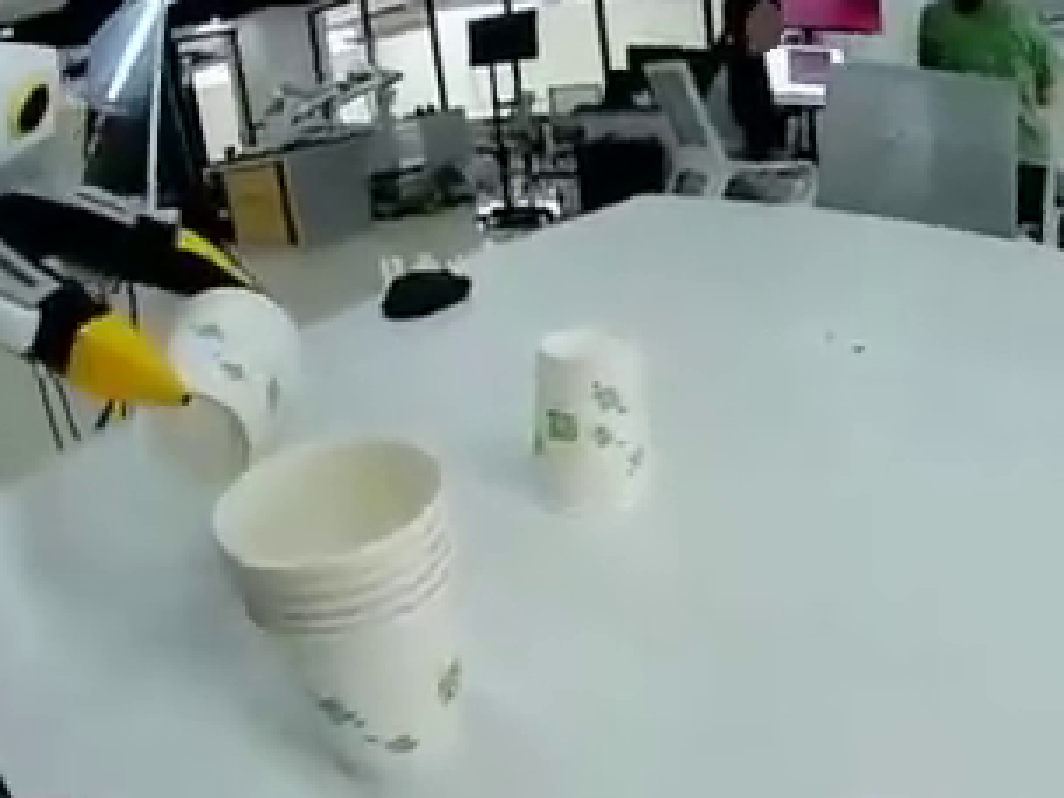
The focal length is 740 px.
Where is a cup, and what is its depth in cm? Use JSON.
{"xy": [589, 414], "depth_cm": 36.5}
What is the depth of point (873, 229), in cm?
90.0
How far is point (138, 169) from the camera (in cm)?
60.9
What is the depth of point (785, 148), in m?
2.040
